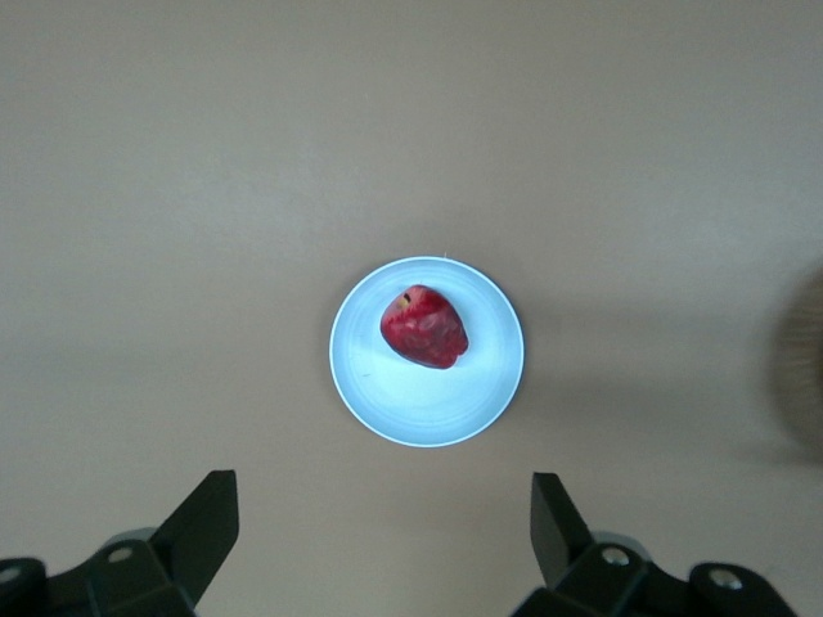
Q1. If each were laid down on its own shelf, which would need the longer shelf, the apple or the blue plate at (418, 405)?
A1. the blue plate

Q2. Is the statement that the apple outsizes the blue plate at (418, 405) in real life untrue?
A2. yes

